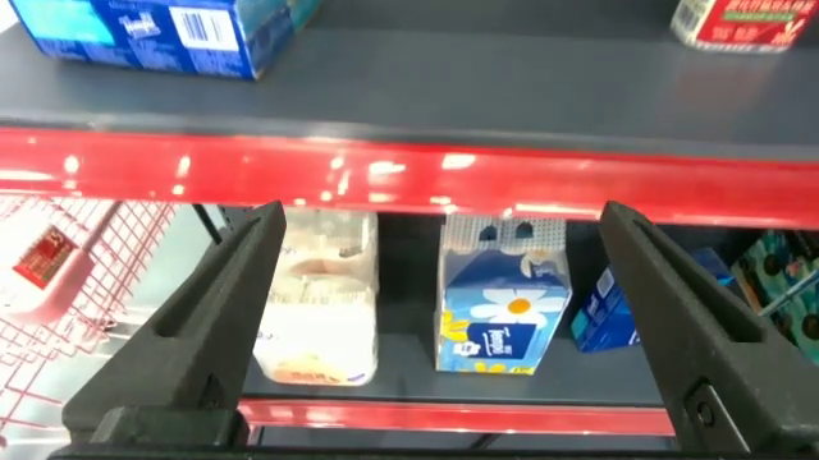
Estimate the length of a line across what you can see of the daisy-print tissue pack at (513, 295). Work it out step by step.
True size ≈ 13.7 cm
Endpoints: (439, 293), (568, 298)
Size in pixels = sqrt((568 - 439)^2 + (298 - 293)^2) = 129 px
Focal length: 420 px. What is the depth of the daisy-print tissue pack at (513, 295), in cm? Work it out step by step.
Distance = focal length * true size / size in pixels = 420 * 13.7 / 129 = 44.6 cm
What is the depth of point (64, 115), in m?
0.248
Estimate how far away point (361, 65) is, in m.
0.301
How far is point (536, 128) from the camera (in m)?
0.255
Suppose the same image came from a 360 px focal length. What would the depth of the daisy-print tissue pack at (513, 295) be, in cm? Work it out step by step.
Distance = focal length * true size / size in pixels = 360 * 13.7 / 129 = 38.2 cm
